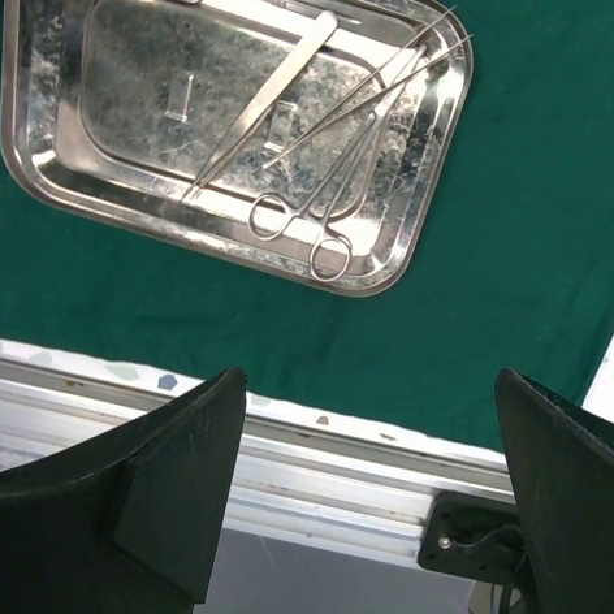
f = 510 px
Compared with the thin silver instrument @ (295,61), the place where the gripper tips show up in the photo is lower.
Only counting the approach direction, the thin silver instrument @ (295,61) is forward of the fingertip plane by 0.203 metres.
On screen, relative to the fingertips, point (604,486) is lower.
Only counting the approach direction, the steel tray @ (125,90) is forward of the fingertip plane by 0.201 metres.
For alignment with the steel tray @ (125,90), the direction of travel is left.
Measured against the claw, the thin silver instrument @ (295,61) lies left.
